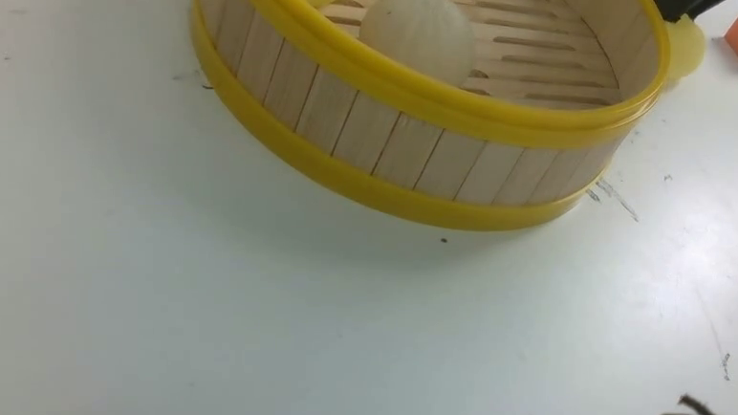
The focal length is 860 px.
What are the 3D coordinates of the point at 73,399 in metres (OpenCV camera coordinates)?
(-0.091, 0.059, 0.268)

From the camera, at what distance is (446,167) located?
35.6cm

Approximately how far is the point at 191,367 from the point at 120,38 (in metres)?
0.170

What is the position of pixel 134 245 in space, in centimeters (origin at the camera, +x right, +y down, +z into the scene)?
(-8.5, 1.4, 31.6)

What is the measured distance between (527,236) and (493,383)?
9.0 centimetres

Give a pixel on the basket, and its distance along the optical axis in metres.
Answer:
(399,136), 0.346 metres

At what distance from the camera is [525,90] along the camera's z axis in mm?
430

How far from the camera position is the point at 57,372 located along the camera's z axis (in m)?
0.272

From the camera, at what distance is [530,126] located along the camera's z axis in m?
0.344

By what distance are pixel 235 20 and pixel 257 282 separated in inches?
4.45

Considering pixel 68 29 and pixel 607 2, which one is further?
pixel 607 2

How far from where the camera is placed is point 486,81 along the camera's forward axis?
16.82 inches

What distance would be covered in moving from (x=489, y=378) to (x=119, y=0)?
0.785 feet

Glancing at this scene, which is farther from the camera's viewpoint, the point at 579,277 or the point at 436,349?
the point at 579,277

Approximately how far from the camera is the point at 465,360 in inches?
13.01

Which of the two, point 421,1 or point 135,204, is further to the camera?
point 421,1

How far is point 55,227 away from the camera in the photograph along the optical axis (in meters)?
0.310

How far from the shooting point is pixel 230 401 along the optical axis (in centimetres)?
28.5
